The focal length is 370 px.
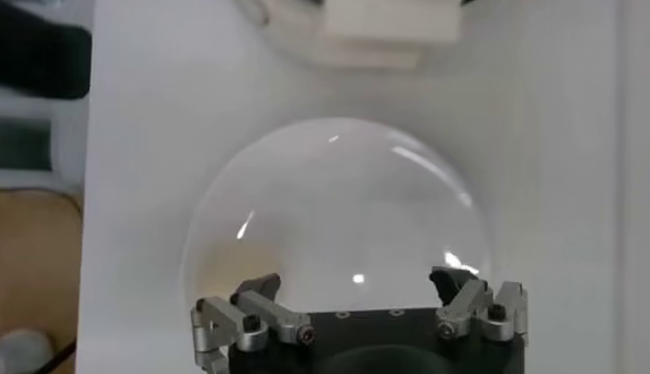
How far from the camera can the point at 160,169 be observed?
0.386m

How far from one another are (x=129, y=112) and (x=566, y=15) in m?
0.516

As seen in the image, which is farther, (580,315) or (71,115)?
(71,115)

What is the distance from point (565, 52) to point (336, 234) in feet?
1.163

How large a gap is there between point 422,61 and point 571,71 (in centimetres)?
18.9

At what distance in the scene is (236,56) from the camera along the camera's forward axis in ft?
1.315

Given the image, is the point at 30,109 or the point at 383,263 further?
the point at 30,109

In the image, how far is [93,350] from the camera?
37.1cm

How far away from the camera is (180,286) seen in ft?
1.254

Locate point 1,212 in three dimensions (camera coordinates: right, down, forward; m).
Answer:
(-0.881, 0.070, 1.035)

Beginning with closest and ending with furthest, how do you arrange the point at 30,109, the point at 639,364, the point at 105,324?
1. the point at 105,324
2. the point at 639,364
3. the point at 30,109

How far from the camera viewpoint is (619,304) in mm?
425

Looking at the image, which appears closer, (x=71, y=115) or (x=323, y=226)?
(x=323, y=226)

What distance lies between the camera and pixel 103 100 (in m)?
0.385

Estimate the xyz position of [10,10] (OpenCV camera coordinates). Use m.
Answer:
(-0.616, -0.345, 0.751)

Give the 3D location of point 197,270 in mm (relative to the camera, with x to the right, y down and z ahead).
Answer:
(-127, 83, 376)

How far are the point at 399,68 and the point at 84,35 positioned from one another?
2.603 ft

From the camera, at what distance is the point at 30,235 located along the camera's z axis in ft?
3.415

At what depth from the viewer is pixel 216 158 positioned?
0.392 metres

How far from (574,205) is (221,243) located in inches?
16.07

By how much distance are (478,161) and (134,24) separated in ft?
1.314

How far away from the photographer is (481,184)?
1.383 ft

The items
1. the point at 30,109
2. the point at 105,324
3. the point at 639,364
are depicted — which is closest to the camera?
the point at 105,324
